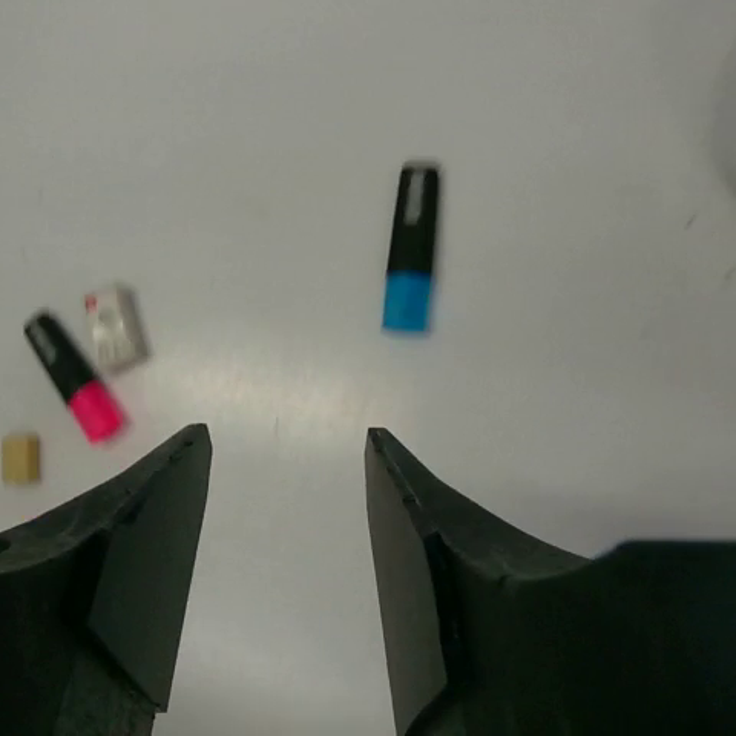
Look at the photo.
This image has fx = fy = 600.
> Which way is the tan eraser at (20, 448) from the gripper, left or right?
left
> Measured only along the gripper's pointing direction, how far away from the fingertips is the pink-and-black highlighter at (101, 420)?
14.4 cm
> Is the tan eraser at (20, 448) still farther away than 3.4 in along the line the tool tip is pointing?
yes
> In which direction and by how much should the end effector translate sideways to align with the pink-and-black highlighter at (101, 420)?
left: 13.1 cm
